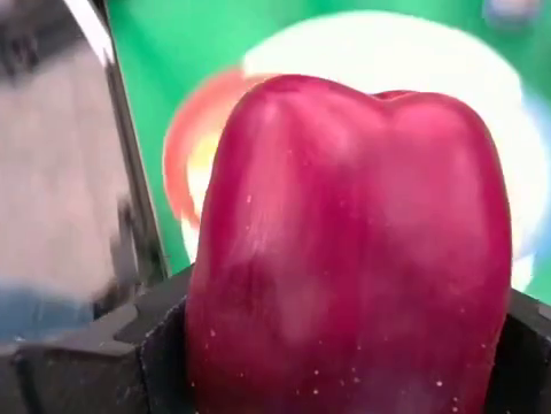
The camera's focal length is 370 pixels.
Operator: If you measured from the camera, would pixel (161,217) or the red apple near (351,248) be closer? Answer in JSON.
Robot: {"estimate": "red apple near (351,248)"}
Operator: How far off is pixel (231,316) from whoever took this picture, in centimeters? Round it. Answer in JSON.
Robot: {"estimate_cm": 6}
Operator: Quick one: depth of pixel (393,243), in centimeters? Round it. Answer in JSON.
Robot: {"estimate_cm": 6}
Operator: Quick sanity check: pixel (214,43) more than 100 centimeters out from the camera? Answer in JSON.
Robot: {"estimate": false}
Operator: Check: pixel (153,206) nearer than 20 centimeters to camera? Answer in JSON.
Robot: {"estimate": false}
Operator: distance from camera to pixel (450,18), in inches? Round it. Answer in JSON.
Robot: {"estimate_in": 16}
